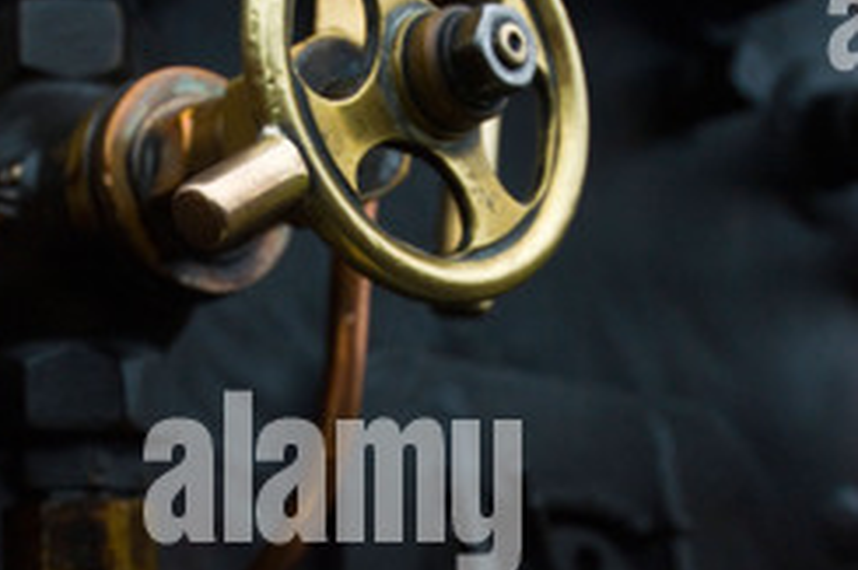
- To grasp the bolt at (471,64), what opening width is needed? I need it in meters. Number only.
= 0.027
